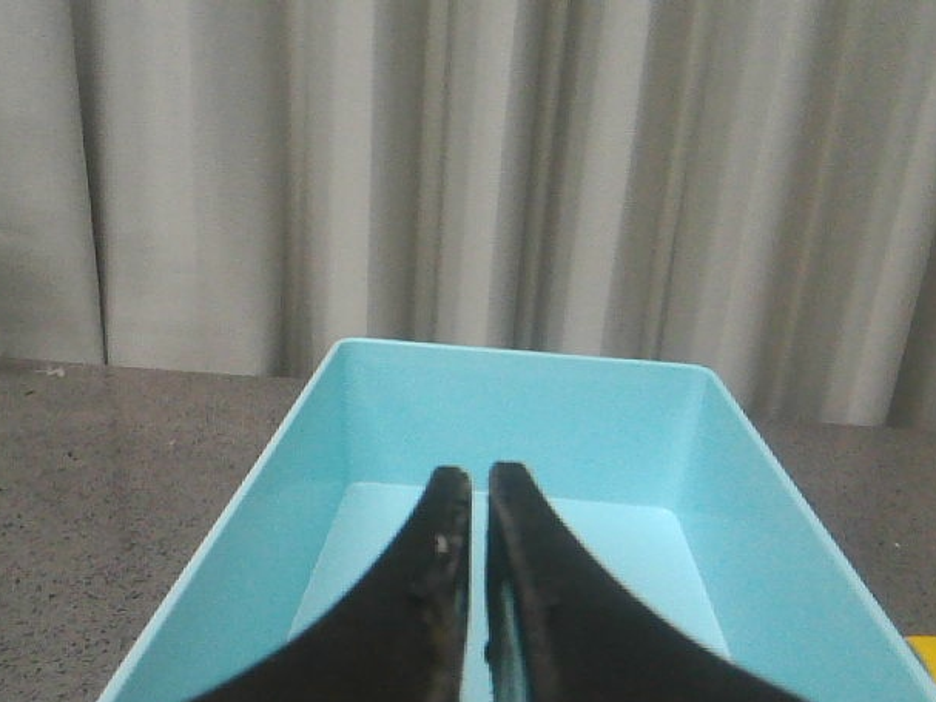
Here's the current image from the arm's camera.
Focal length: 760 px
Query: What's the z-distance of the box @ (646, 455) from the camera? I need it in centimetres.
Result: 49.8 centimetres.
Query: gripper has to go left to reach the box? (Y/N)
Result: N.
